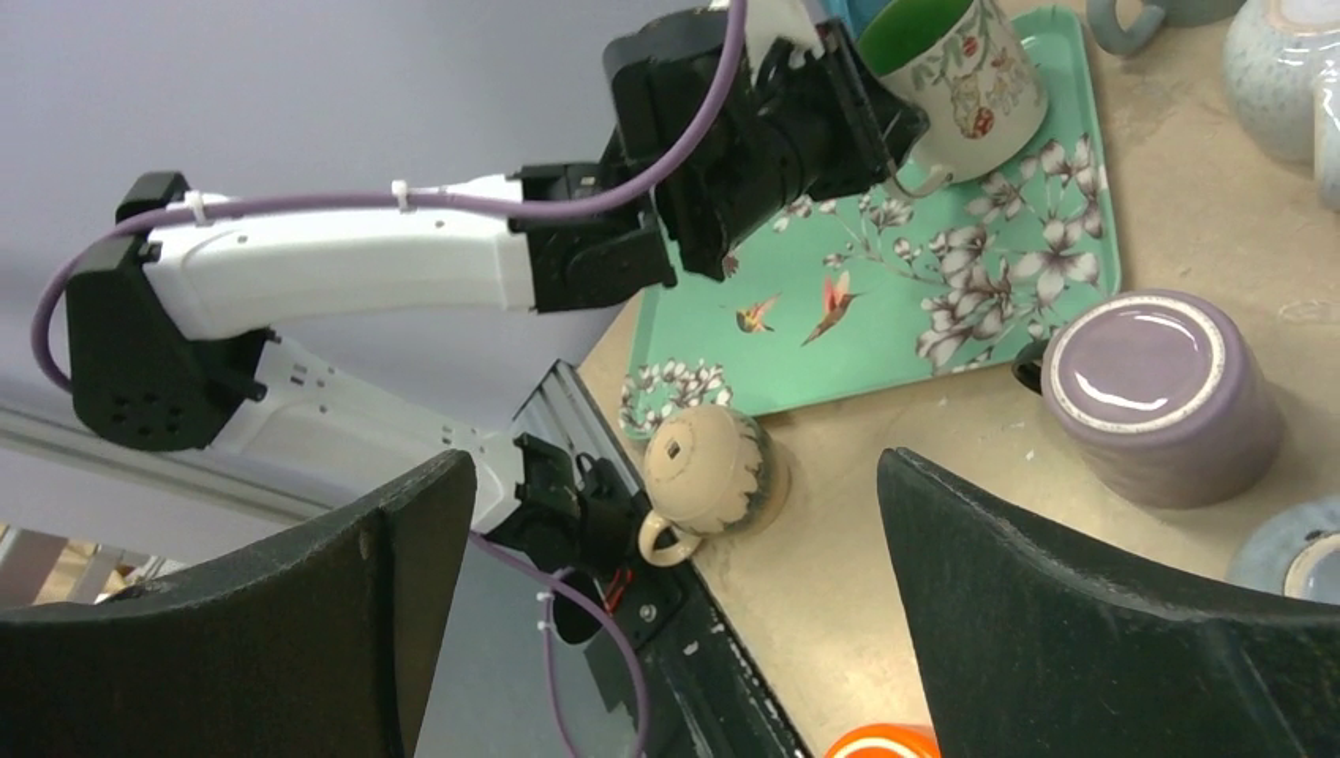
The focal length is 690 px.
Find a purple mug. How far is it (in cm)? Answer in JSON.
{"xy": [1146, 379], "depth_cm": 30.8}
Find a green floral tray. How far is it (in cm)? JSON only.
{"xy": [885, 292], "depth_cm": 53.6}
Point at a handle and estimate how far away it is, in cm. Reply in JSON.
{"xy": [662, 556], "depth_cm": 55.1}
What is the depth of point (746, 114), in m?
0.34
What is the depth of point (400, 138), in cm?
64.7
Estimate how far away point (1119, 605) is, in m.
0.07
